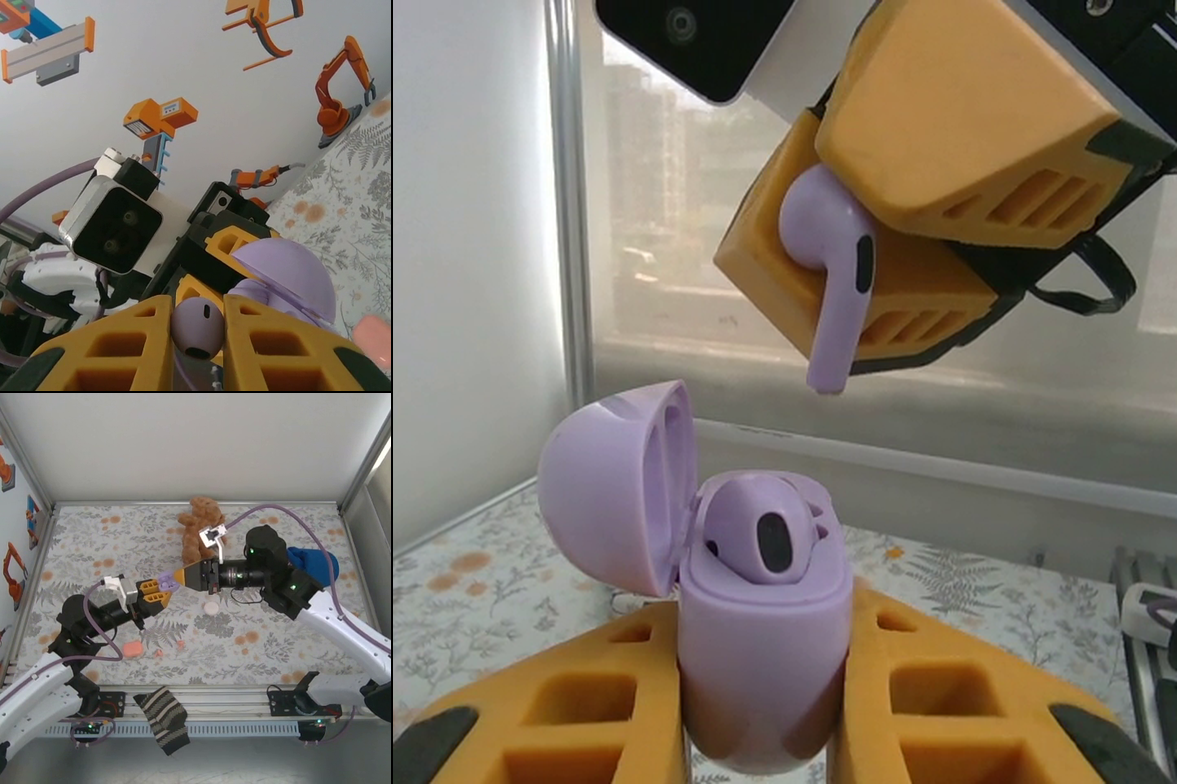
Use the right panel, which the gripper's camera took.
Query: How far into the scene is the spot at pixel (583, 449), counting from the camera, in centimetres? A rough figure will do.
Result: 7 centimetres or so.
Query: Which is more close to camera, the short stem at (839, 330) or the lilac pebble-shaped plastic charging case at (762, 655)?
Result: It looks like the lilac pebble-shaped plastic charging case is nearer.
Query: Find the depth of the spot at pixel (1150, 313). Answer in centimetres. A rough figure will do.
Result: Estimated at 73 centimetres.
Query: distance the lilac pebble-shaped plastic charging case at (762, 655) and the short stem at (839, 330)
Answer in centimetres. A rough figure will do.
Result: Somewhere around 5 centimetres.
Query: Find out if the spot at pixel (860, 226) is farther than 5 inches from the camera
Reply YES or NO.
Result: NO
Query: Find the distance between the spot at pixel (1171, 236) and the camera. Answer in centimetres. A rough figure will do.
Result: About 71 centimetres from the camera.
